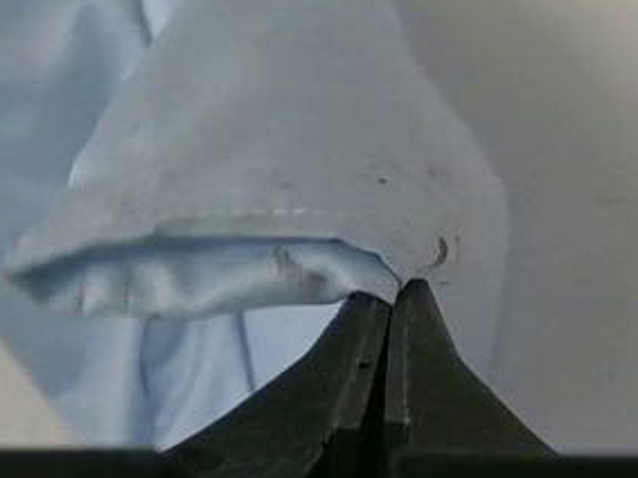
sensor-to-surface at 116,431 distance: 43.6 centimetres
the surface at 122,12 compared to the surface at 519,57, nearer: the surface at 519,57
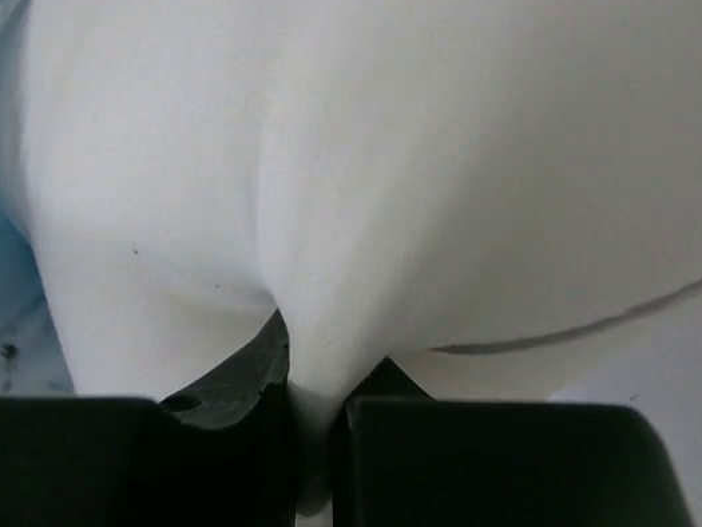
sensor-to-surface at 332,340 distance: 10.7 centimetres
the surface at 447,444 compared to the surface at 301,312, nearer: the surface at 447,444
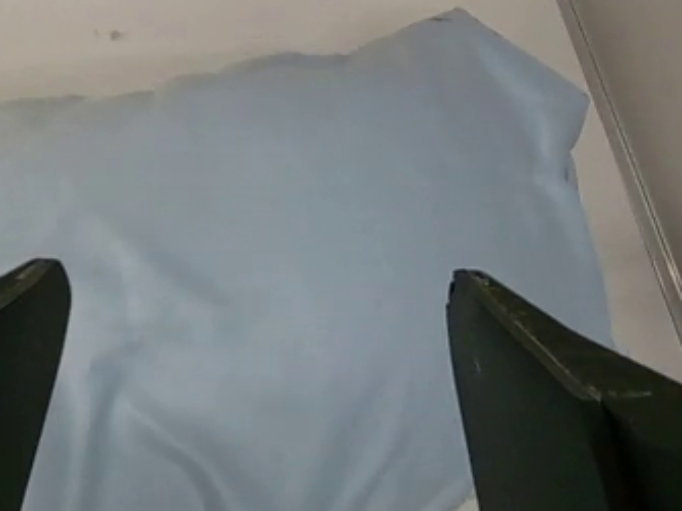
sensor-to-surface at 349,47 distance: 71.3 centimetres
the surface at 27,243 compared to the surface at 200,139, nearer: the surface at 27,243
